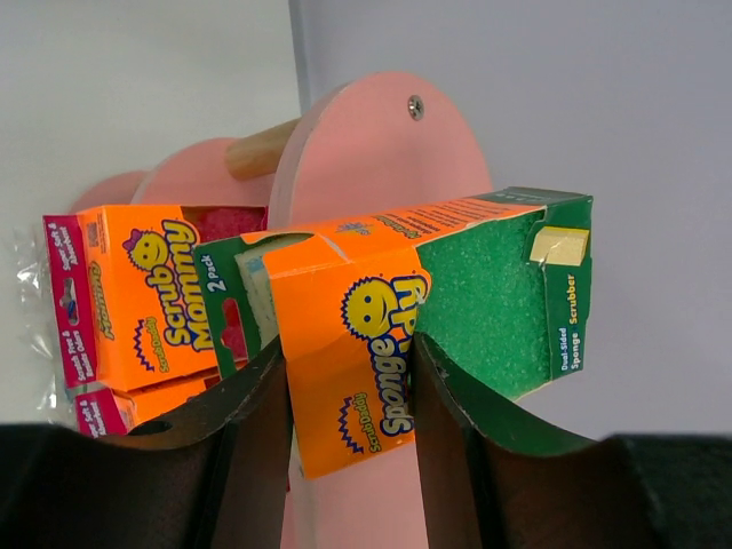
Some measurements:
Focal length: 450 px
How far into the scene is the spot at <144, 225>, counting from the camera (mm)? 252 mm
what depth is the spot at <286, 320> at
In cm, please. 12.2 cm
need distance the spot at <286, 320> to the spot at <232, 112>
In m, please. 0.503 m
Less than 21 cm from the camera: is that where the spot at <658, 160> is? no
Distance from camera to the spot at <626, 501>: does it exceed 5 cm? no
